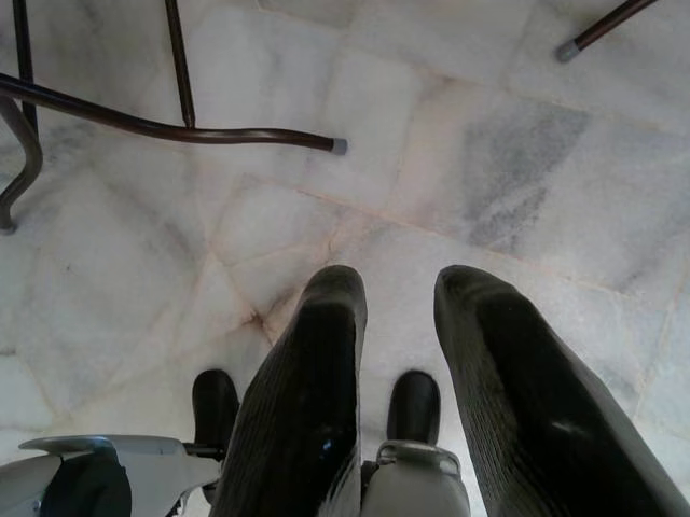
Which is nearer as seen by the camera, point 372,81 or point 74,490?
point 74,490

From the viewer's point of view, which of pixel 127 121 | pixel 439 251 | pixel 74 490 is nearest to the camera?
pixel 74 490

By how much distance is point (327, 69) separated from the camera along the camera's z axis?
2.379ft

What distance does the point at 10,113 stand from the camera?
529 mm

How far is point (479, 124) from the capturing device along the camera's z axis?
2.197 ft

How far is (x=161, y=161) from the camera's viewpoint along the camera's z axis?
747 millimetres

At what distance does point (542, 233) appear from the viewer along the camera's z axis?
62.9cm

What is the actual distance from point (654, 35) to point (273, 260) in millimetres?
668

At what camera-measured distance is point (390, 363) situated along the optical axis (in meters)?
0.635

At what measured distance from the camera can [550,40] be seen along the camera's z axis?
2.202 feet

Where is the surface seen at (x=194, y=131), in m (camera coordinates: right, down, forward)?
(-0.205, -0.163, 0.586)

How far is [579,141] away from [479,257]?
229 mm

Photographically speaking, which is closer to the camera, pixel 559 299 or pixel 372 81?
pixel 559 299

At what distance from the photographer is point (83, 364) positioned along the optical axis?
0.708 m

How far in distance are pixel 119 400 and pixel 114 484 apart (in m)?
0.395

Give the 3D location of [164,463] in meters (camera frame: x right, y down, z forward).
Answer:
(-0.171, 0.199, 0.406)

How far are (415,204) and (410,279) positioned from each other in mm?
116

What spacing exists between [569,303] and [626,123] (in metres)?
0.280

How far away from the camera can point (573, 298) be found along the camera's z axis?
610mm

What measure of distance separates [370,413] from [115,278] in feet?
1.543

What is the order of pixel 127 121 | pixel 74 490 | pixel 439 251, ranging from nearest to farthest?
pixel 74 490
pixel 127 121
pixel 439 251

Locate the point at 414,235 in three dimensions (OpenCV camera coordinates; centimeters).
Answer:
(10.4, -2.6, 66.0)
